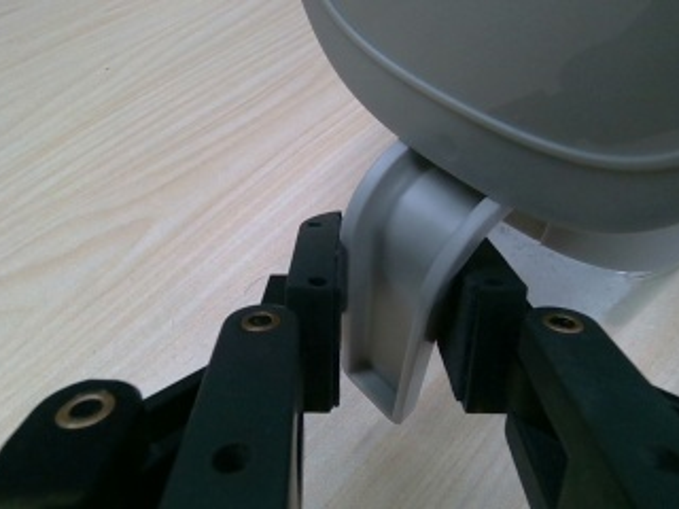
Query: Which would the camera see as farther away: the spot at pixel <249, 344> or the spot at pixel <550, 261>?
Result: The spot at pixel <550, 261>.
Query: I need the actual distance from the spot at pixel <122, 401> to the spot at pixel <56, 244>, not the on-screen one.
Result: About 16.2 cm.
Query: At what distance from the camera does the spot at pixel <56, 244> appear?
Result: About 19.5 cm.
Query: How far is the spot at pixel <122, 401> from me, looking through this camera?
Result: About 6.1 cm.
